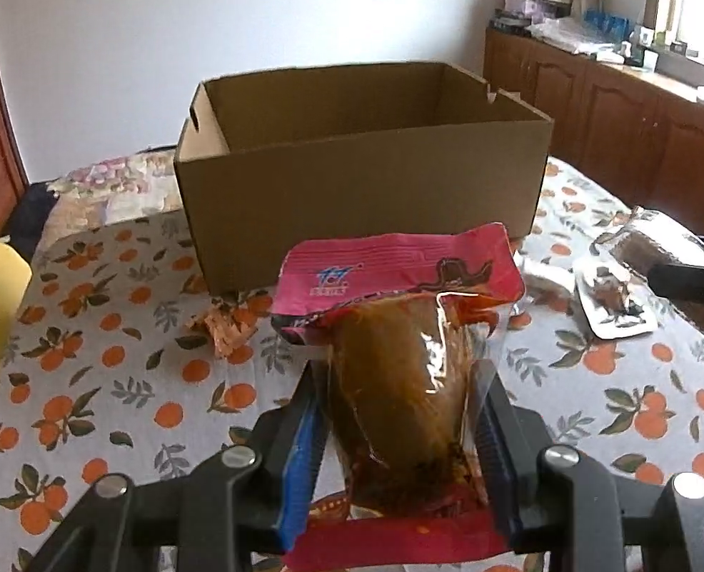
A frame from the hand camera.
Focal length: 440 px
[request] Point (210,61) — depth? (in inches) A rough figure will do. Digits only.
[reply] 68
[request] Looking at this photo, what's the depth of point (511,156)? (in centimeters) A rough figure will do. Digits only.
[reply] 33
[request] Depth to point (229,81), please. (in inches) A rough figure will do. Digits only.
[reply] 18
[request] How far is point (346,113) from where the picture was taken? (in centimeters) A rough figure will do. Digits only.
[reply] 50
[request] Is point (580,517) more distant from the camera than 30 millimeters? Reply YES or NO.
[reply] YES.
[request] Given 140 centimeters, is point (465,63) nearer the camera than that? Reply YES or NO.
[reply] NO.
